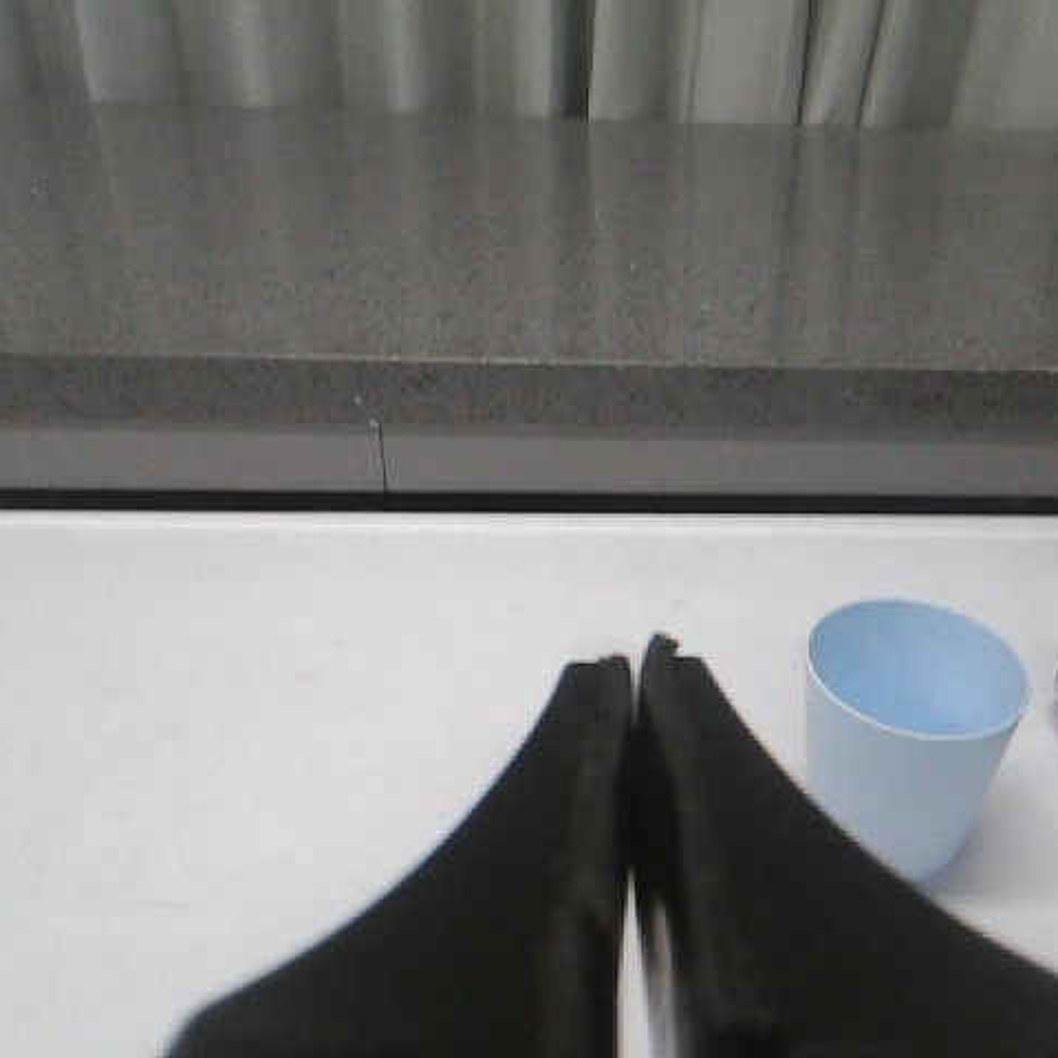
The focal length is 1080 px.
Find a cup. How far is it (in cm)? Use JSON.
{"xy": [918, 695], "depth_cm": 42.1}
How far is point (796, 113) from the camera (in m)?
1.121
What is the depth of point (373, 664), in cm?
49.3
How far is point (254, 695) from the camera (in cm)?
47.2
